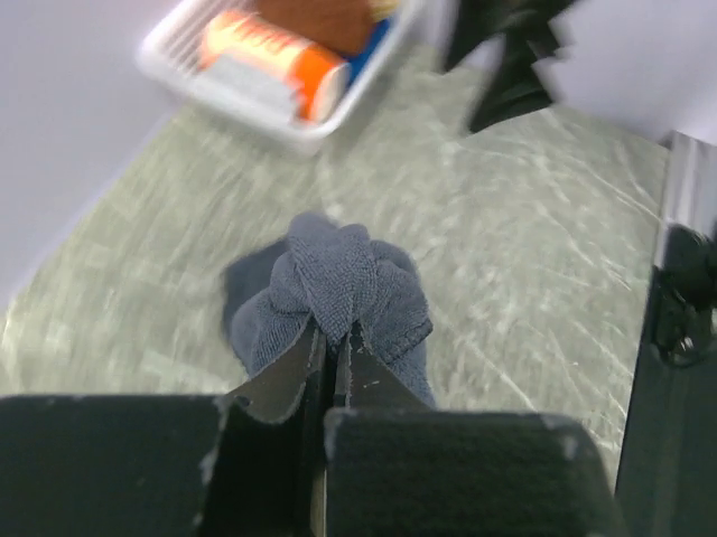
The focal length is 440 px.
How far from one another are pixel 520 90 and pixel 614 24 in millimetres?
418

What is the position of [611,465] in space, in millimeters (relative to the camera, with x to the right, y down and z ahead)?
(289, 221, 492)

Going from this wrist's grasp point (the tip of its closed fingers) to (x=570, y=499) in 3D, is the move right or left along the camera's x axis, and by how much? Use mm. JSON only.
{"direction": "right", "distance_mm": 20}

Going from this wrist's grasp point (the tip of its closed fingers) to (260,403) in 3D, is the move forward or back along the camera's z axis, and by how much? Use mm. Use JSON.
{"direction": "back", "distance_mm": 73}

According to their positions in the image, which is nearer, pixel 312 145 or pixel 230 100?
pixel 230 100

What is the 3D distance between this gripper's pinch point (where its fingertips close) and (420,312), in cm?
3.8

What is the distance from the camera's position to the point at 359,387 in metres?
0.085

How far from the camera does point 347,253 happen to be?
139 mm

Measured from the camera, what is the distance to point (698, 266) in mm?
560

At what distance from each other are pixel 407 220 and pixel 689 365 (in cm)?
40.1

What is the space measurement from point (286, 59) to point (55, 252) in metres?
0.372

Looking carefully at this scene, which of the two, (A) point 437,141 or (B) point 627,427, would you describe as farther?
(A) point 437,141

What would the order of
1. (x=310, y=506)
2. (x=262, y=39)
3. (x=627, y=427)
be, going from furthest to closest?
(x=262, y=39) > (x=627, y=427) > (x=310, y=506)

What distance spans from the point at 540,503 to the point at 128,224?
600 millimetres

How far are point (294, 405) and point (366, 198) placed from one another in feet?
1.770

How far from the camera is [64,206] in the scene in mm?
516

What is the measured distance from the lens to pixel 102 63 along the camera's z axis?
0.482 metres

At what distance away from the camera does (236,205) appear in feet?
1.878

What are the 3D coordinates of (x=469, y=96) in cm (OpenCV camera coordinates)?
(18.1, -28.1, 70.1)

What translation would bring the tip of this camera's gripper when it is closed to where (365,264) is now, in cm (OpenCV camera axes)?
(0.9, -2.0, -1.0)

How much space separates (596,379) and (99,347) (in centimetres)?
58.2

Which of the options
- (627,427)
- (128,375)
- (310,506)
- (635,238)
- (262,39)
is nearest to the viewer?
(310,506)

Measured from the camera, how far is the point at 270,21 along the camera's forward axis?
58.0 centimetres

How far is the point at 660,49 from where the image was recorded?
626 millimetres

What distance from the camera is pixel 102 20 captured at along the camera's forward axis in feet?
1.506

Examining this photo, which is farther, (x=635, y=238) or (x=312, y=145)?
(x=635, y=238)

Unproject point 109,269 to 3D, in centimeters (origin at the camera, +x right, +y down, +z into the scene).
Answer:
(-29.5, -0.3, 51.8)
